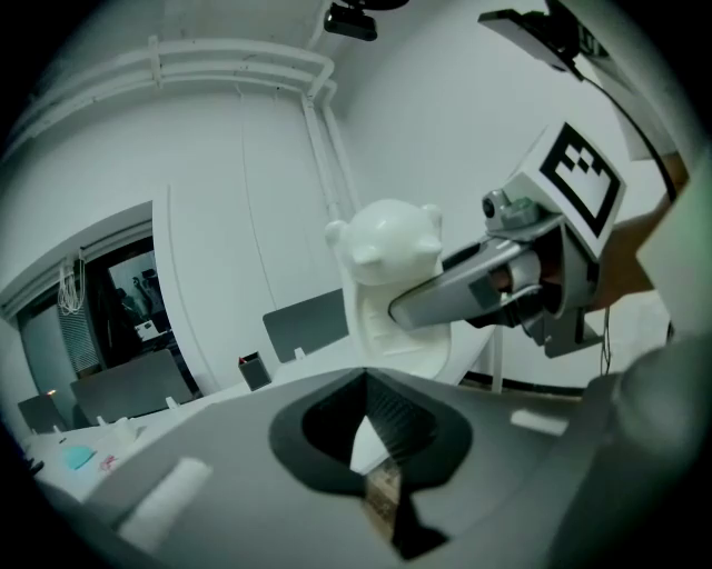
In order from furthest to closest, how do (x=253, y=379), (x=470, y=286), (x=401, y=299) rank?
(x=253, y=379), (x=401, y=299), (x=470, y=286)

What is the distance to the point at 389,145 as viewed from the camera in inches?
37.55

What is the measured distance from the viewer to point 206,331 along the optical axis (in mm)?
634

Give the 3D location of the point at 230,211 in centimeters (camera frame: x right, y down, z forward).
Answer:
(-69.0, -39.0, 74.4)

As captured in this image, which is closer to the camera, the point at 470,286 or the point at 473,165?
the point at 470,286

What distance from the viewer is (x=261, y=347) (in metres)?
0.785

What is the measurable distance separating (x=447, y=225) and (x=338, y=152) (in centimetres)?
101.2

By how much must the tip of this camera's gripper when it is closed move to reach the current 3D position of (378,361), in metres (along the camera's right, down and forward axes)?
(0.010, 0.013, 0.023)

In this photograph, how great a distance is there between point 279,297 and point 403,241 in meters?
0.915

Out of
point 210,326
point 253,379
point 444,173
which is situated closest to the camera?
point 253,379

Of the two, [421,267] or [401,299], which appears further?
[401,299]

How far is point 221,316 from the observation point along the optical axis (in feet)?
2.261

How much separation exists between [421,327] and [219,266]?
95.3 centimetres

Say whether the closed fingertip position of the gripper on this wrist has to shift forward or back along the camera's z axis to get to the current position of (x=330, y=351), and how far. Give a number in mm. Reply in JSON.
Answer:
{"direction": "forward", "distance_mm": 573}

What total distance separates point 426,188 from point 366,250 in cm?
105.9

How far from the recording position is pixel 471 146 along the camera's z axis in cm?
64.8

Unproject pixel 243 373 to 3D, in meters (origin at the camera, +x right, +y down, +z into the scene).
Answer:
(-0.402, 0.320, 0.479)

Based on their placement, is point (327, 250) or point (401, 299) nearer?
point (401, 299)

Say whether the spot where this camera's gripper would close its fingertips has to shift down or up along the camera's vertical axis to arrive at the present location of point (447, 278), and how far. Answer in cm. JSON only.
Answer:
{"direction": "up", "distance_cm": 5.6}

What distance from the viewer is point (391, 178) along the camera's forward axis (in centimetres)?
101.5

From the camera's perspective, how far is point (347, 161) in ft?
3.805

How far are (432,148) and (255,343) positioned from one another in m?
1.490

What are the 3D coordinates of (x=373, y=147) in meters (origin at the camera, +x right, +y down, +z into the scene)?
(0.114, -1.007, 1.037)

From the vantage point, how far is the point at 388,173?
1.019m

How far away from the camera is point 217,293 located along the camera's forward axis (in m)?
0.687

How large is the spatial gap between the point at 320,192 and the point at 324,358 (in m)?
1.044

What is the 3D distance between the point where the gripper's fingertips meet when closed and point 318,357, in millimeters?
627
